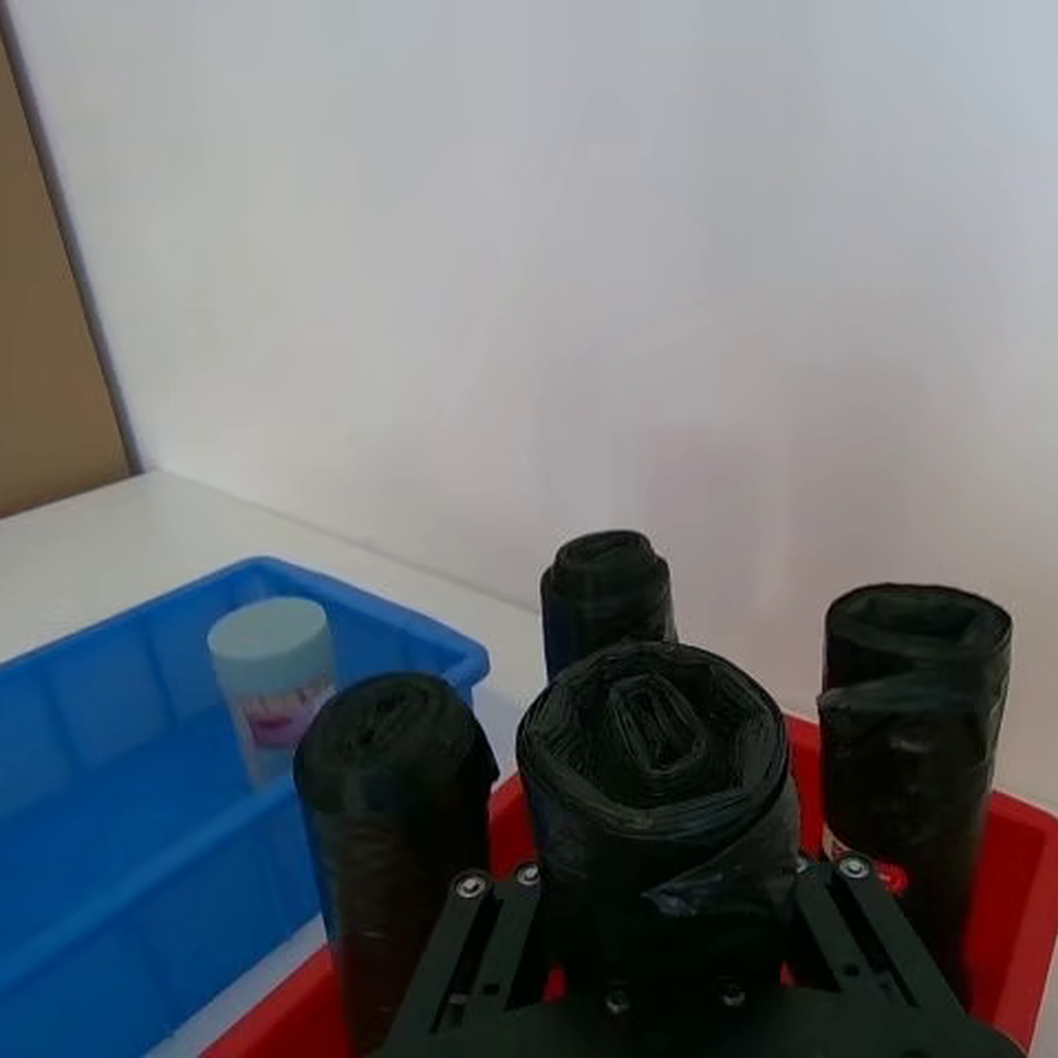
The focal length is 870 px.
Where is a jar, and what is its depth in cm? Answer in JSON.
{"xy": [272, 673], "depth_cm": 36.4}
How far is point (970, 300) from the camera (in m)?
0.334
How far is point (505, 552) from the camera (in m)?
0.549
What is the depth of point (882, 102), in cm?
32.6
